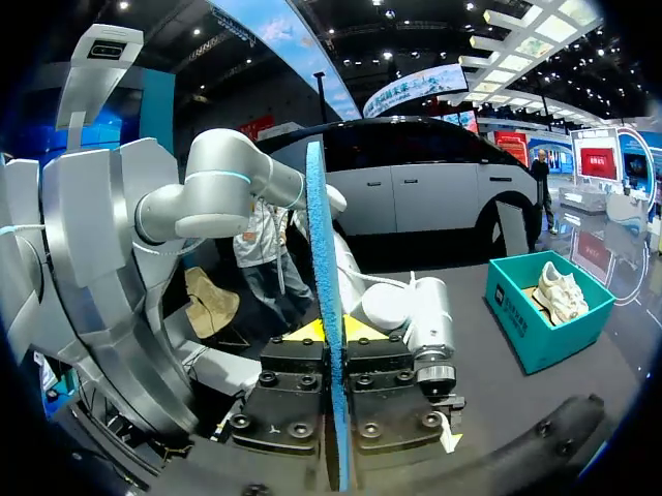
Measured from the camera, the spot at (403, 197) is 2.4m away.
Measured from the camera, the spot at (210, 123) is 3.8m away.
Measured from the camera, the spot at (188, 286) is 1.6m away.
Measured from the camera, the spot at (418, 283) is 0.5m away.
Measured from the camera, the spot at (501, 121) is 3.1m away.
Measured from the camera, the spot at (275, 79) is 3.4m away.
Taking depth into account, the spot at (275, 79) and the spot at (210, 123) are 1.7m apart.
